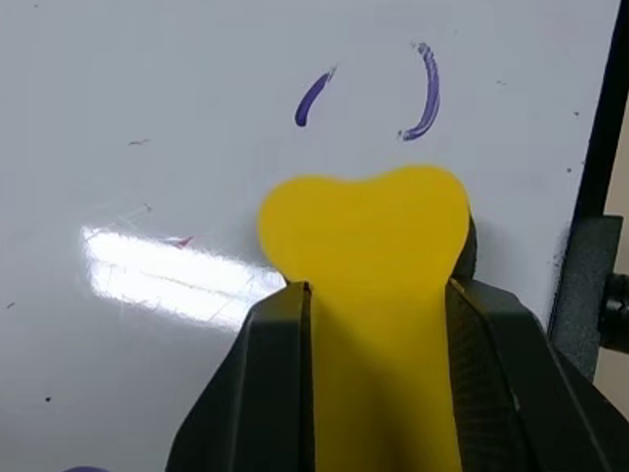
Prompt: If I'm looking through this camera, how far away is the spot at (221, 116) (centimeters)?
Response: Somewhere near 13.6 cm.

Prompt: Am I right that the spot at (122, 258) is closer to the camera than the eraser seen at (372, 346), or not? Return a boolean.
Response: false

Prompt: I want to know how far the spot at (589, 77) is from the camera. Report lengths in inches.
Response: I'd estimate 4.9 in.

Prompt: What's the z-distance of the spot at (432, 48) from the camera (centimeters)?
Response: It's about 13.3 cm away.

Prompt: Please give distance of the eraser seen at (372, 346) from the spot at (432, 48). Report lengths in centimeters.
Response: I'd say 6.8 cm.

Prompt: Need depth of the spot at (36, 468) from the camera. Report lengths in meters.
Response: 0.118 m.

